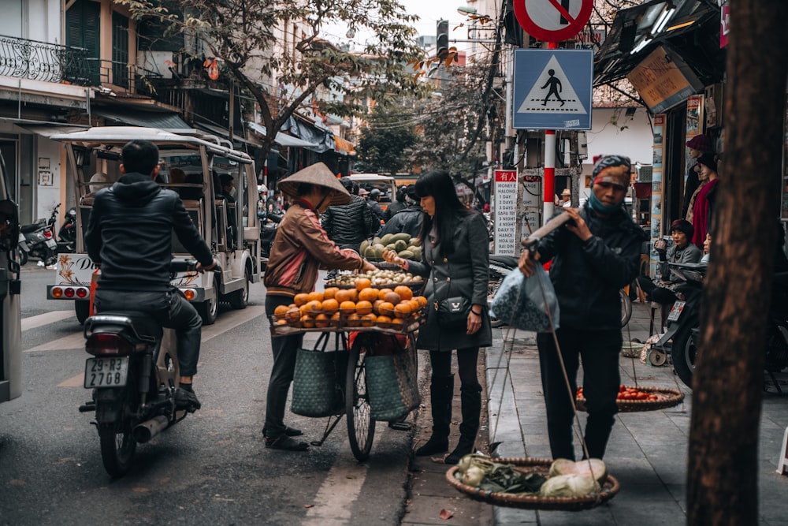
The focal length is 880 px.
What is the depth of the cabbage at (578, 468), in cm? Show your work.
Edges: (551, 464), (607, 473)
Actual size ≈ 26.1 cm
Size in pixels = √((607 − 551)² + (473 − 464)²) = 57 px
Distance from the camera = focal length × actual size ÷ size in pixels = 880 × 26.1 ÷ 57 = 402.9 cm
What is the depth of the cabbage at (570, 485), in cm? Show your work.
Edges: (540, 487), (601, 487)
Actual size ≈ 26.5 cm
Size in pixels = 601 − 540 = 61 px
Distance from the camera = focal length × actual size ÷ size in pixels = 880 × 26.5 ÷ 61 = 382.3 cm
